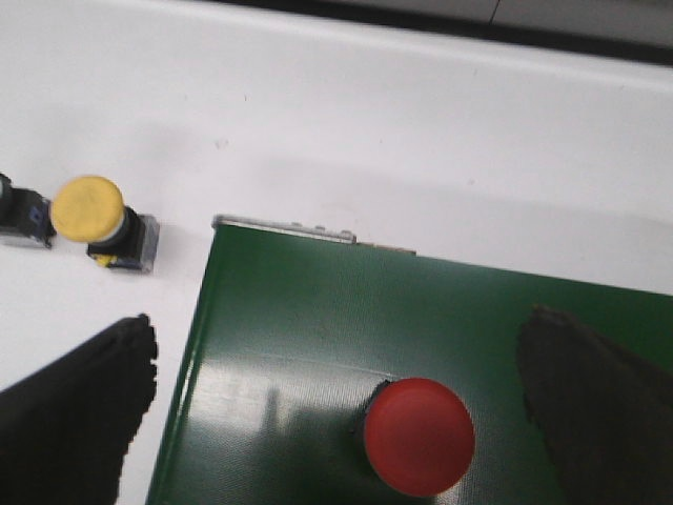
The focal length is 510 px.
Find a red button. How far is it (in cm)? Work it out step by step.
Pixel: (419, 430)
Edges: (364, 437), (473, 437)
Span in the image = 473 - 364 = 109 px
Real span ≈ 3.5 cm
Depth = focal length * real span / span in the image = 510 * 3.5 / 109 = 16.4 cm
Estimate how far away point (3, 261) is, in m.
0.342
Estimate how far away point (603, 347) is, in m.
0.082
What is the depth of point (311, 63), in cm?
39.5
